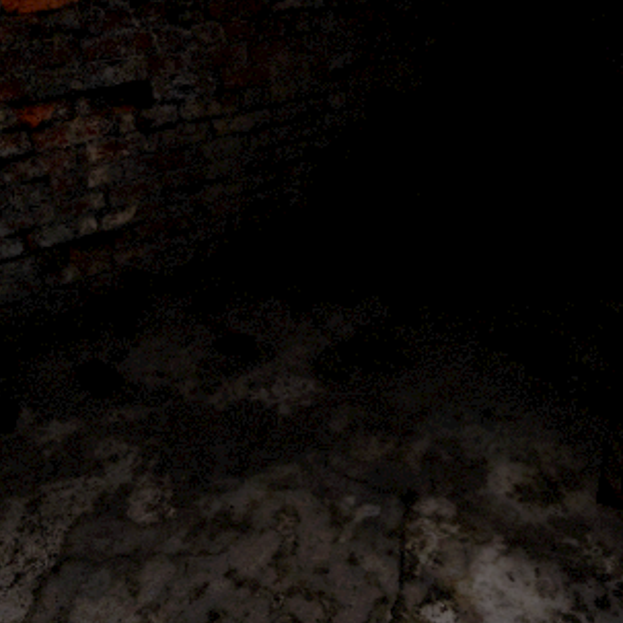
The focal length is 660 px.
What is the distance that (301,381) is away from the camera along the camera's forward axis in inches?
109

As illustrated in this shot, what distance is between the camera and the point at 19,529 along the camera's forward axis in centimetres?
216

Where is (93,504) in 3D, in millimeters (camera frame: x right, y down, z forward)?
(-727, 672, 2241)

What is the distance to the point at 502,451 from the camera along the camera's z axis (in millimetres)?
2401

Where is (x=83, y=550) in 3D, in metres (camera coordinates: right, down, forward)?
(-0.72, 0.77, 2.08)

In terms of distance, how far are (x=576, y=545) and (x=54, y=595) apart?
1.66 meters

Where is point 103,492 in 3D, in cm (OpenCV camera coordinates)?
(-70, 64, 229)

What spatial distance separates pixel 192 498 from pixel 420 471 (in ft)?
2.67

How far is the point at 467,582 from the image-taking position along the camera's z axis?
1924 millimetres

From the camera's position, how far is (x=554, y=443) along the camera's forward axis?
243cm

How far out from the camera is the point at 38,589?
6.47 feet

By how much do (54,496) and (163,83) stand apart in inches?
69.8

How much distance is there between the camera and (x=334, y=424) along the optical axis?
255 centimetres

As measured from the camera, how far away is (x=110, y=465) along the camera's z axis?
2.39 metres

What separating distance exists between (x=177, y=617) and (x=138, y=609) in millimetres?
122

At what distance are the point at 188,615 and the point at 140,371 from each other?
3.95 ft

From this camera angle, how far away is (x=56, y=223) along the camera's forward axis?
303 centimetres
